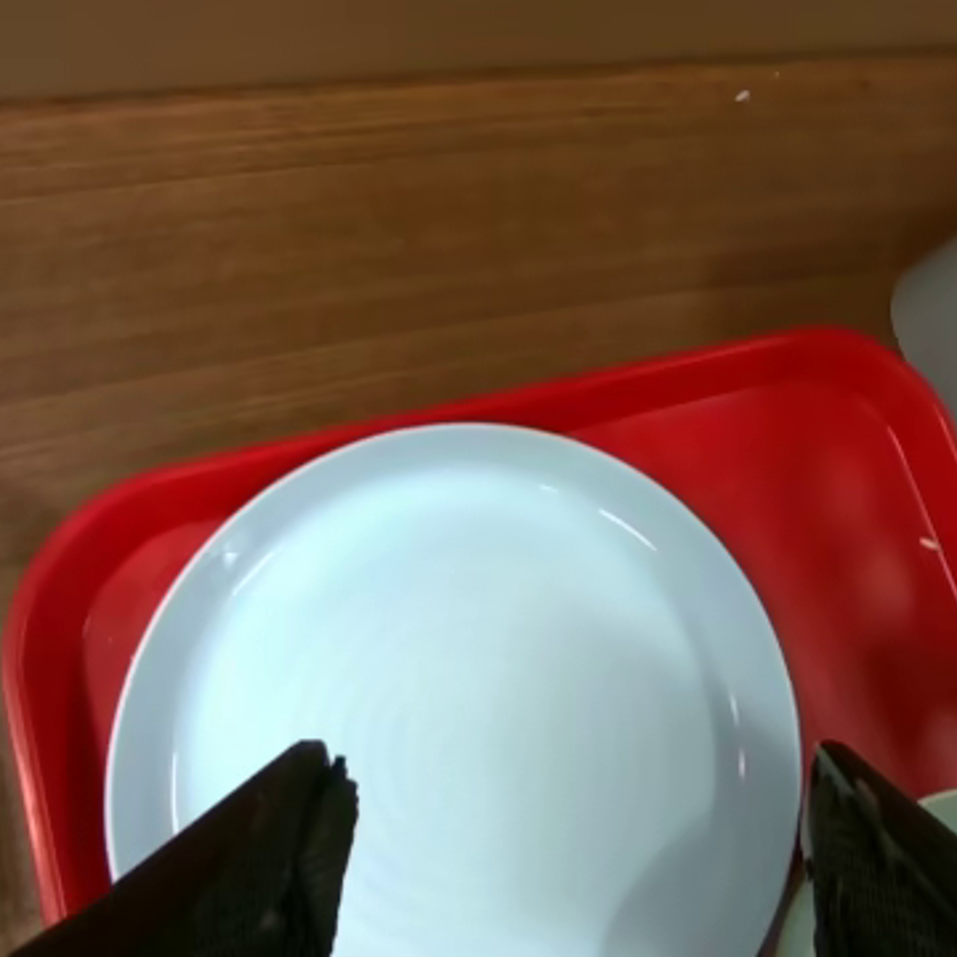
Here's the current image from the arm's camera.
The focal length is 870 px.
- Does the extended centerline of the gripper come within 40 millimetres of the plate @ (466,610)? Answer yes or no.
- No.
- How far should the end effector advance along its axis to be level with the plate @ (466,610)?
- Around 143 millimetres forward.
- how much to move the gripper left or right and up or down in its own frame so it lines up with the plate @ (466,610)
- It's 33 millimetres left and 75 millimetres down in the gripper's frame.
